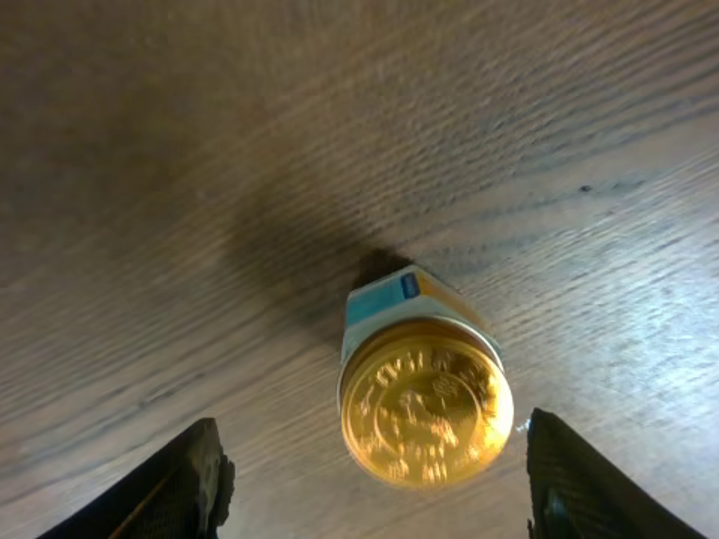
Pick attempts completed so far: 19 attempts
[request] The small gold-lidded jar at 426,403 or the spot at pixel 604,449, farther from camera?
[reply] spot at pixel 604,449
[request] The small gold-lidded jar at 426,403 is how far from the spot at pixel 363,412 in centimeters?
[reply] 1.4
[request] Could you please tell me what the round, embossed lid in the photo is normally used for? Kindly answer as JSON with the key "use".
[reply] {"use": "closing and sealing a container"}
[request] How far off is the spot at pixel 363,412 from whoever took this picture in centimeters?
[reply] 10.7
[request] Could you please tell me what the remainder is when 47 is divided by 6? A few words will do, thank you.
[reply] The remainder is 5.
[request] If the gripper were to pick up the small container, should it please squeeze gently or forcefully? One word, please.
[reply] Gently
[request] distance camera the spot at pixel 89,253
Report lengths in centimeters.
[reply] 15.1
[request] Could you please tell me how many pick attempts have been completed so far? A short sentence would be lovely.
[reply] So far, 19 attempts have been completed.
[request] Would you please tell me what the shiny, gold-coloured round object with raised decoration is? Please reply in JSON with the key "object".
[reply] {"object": "lid of a small container"}
